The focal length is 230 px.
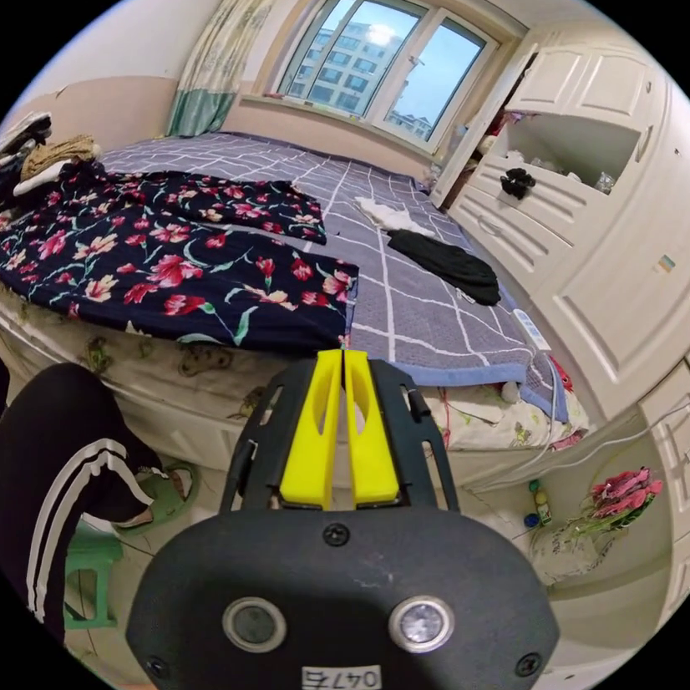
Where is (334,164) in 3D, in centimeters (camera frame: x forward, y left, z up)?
(166.7, 10.1, 153.1)

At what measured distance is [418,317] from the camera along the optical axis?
50.4 centimetres

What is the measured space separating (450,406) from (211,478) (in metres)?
0.730

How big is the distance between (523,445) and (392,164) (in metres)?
2.388

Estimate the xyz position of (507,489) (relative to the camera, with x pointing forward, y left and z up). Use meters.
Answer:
(0.938, -0.884, -0.779)

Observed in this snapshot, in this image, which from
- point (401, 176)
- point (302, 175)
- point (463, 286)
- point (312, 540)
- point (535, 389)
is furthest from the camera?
point (401, 176)

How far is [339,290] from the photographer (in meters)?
0.461

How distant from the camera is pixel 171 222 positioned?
39.8 cm

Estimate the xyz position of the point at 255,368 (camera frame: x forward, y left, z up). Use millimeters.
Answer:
(298, 120, -31)

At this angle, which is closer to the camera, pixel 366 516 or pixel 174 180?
pixel 366 516

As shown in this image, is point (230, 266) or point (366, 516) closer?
point (366, 516)

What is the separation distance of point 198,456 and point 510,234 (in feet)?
4.900

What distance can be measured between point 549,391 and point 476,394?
33.3 centimetres

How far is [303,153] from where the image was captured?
1.619 meters

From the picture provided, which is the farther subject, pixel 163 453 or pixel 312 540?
pixel 163 453

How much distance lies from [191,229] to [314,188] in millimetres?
753

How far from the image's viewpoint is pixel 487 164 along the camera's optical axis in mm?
1096

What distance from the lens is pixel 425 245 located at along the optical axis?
794 millimetres

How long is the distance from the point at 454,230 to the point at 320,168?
1.008m

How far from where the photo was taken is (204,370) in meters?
0.275

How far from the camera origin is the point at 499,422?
15.70 inches

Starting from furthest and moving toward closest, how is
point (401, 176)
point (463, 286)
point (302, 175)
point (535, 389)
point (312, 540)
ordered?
1. point (401, 176)
2. point (302, 175)
3. point (463, 286)
4. point (535, 389)
5. point (312, 540)

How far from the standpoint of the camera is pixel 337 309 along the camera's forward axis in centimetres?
41.9
